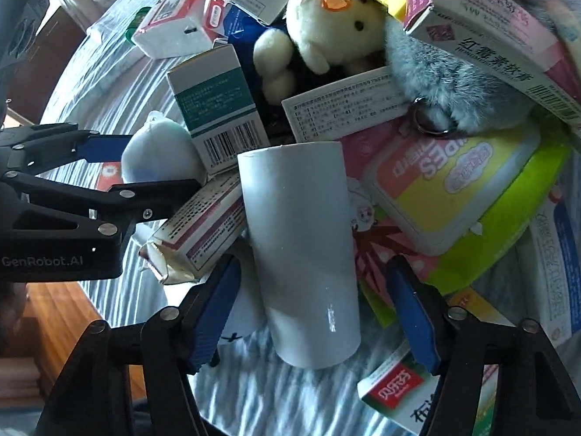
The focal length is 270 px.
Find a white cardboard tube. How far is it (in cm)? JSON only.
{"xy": [295, 188], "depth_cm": 9.6}
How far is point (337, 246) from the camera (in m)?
0.104
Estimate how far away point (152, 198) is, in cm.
10.8
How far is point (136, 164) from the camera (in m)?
0.119
